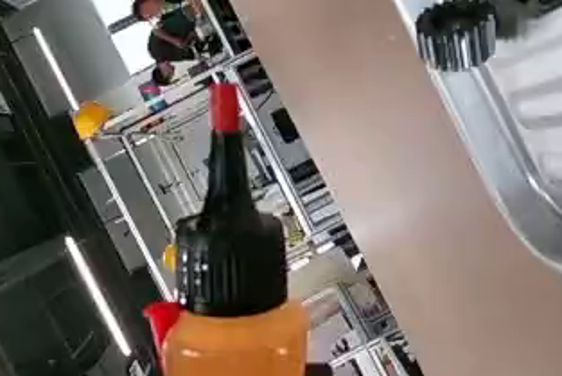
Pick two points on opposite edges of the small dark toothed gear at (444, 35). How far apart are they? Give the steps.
Actual span ≈ 2.2 cm
Endpoints: (416, 38), (495, 31)
Apparent span = √((495 - 416)² + (38 - 31)²) = 79 px
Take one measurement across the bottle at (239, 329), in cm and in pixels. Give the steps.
Actual span ≈ 2.8 cm
Endpoints: (159, 338), (307, 322)
Apparent span = √((307 - 159)² + (338 - 322)²) = 149 px
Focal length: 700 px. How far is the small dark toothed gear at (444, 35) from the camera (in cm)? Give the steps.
Depth = focal length × actual span / apparent span = 700 × 2.2 / 79 = 19.5 cm
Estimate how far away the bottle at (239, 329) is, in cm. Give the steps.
Depth = focal length × actual span / apparent span = 700 × 2.8 / 149 = 13.2 cm
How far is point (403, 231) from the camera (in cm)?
61.1
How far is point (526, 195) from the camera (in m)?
0.23
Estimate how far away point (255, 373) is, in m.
0.12
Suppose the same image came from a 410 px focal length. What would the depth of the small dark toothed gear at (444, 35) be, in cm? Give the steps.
Depth = focal length × actual span / apparent span = 410 × 2.2 / 79 = 11.4 cm
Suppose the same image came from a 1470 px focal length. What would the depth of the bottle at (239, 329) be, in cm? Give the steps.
Depth = focal length × actual span / apparent span = 1470 × 2.8 / 149 = 27.6 cm
